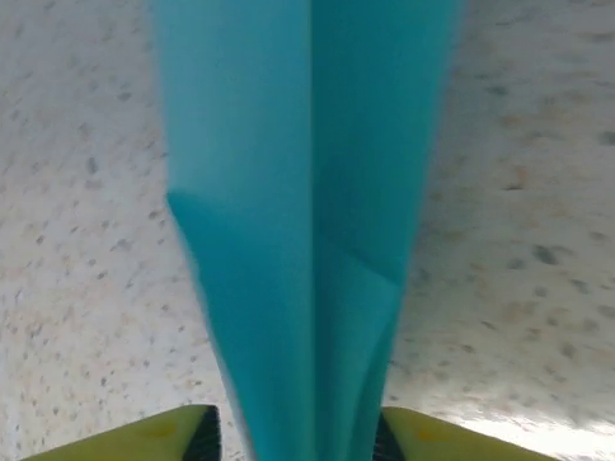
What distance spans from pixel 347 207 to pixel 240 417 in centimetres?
7.6

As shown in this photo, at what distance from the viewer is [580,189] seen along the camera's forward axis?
10.4 cm

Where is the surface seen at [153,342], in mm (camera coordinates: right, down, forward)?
(-52, 37, 161)

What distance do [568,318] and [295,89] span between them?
0.08m

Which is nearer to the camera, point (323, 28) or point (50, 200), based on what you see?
point (323, 28)

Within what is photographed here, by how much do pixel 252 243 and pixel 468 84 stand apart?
0.07 metres

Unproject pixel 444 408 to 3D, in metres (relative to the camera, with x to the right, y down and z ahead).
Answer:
(0.034, 0.044, 0.122)

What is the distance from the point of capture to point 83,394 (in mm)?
181

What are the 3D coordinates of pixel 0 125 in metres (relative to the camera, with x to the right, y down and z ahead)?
(-0.114, -0.039, 0.179)

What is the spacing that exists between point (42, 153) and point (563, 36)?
0.528 feet

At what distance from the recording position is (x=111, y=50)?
151 mm

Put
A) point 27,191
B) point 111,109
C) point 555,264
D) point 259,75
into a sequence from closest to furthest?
1. point 555,264
2. point 259,75
3. point 111,109
4. point 27,191

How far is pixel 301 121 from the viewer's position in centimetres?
12.5

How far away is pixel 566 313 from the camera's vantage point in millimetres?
108

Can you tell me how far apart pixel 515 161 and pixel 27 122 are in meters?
0.16

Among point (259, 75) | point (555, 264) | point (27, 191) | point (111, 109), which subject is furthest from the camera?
point (27, 191)

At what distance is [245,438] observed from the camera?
0.494ft

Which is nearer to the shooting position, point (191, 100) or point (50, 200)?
point (191, 100)

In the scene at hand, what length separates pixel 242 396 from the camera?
0.15 meters

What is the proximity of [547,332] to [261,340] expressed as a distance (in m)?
0.07

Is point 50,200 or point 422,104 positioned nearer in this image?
point 422,104

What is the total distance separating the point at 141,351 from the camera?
16.4 centimetres

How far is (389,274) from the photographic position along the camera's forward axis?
0.12 m
